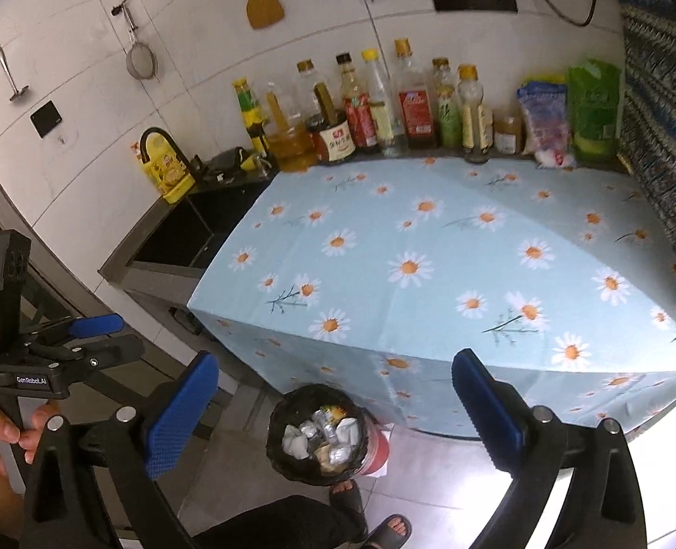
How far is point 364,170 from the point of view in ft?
1.971

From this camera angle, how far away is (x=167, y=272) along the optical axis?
1.938 ft

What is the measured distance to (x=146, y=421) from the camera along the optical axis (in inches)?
2.61

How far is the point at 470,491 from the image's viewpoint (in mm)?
760

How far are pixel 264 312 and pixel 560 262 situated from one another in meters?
0.436

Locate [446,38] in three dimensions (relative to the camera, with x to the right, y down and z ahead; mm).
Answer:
(221, -474, 408)

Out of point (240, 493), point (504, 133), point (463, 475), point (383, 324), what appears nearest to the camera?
point (383, 324)

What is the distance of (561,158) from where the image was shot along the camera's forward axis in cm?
41.4

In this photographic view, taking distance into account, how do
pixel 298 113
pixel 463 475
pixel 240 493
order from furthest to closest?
pixel 240 493, pixel 463 475, pixel 298 113

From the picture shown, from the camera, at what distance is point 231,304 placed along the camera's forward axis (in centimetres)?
45.4

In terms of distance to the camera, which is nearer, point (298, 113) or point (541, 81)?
point (541, 81)

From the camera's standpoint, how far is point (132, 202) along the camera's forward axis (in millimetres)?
767

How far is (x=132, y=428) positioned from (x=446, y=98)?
2.110 feet

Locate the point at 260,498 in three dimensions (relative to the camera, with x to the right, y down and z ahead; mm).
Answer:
(-323, 952, 931)

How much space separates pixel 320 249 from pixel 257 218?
0.207 meters

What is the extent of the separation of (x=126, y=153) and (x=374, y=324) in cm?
94.1

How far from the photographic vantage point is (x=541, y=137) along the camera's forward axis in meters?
0.417

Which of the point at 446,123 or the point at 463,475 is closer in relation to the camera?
the point at 446,123

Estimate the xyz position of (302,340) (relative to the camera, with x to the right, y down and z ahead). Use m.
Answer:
(-0.049, 0.090, 0.389)

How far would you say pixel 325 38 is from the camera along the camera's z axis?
1.599 feet

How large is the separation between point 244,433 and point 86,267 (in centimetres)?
97.1

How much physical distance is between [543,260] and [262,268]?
17.49 inches

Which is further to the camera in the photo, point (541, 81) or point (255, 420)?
point (255, 420)
